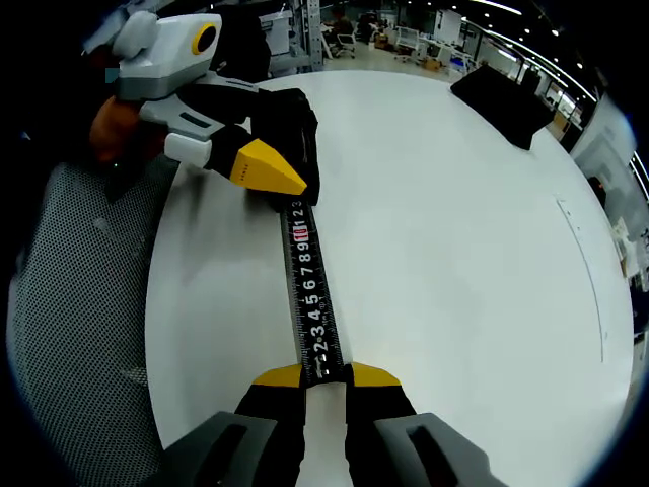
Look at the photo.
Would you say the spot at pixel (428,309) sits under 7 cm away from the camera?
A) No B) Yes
A)
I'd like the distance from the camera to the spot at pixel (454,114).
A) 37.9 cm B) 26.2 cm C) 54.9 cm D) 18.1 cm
B)
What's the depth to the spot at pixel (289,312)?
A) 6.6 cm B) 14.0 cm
B)
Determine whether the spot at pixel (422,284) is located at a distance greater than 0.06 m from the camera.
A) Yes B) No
A)
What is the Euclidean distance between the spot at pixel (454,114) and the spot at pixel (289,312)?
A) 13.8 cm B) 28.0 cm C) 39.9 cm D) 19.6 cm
C)
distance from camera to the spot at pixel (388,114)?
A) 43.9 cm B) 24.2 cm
B)
